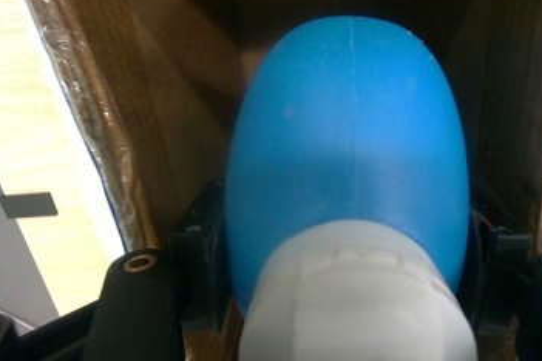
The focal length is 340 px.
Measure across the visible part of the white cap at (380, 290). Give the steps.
Actual size ~ 3.3 cm
Edges: (255, 290), (448, 290)
Size in the image = 448 - 255 = 193 px
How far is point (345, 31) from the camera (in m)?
0.073
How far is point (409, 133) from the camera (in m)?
0.069
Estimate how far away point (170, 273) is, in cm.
6.5
